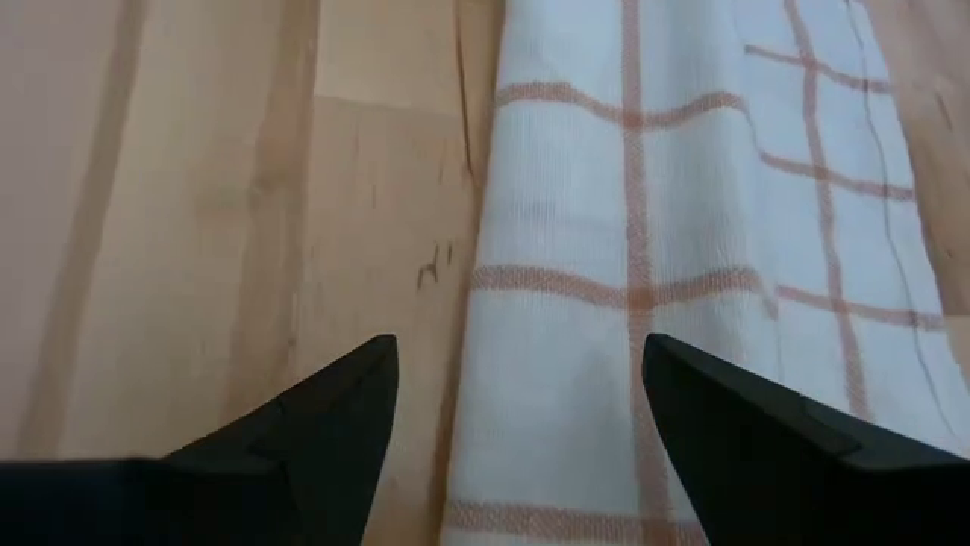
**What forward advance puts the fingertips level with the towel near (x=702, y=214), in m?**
0.053 m

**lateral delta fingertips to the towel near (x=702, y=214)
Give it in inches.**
right 2.3 in

